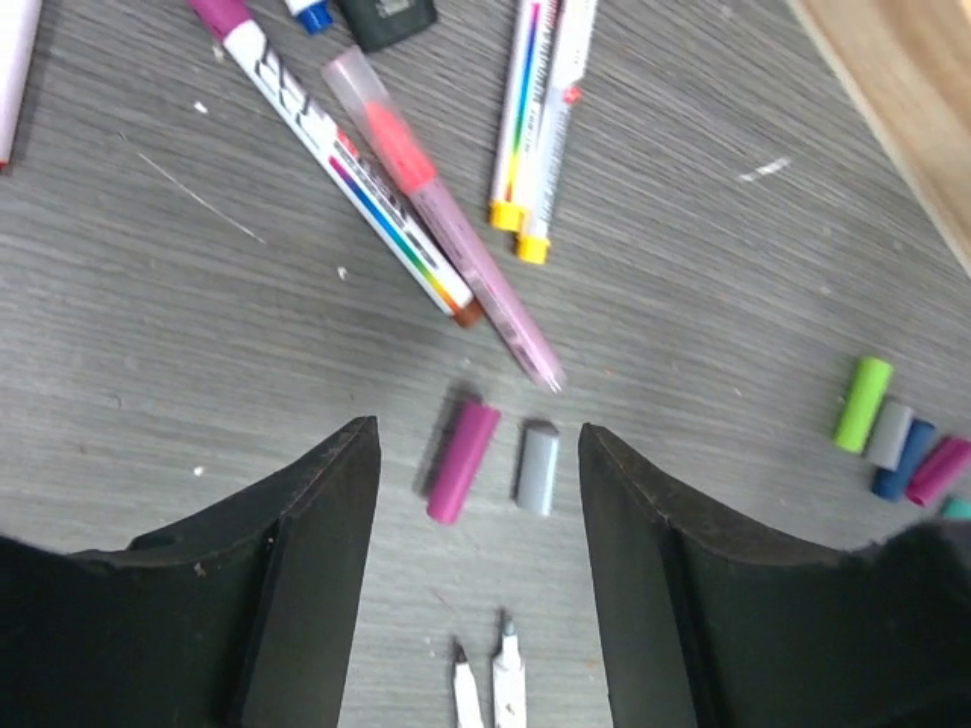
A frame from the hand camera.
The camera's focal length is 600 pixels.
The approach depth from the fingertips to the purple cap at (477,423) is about 1 inch.
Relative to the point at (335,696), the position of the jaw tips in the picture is higher.
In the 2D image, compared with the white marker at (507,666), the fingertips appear higher.
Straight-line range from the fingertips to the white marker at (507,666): 5 inches.
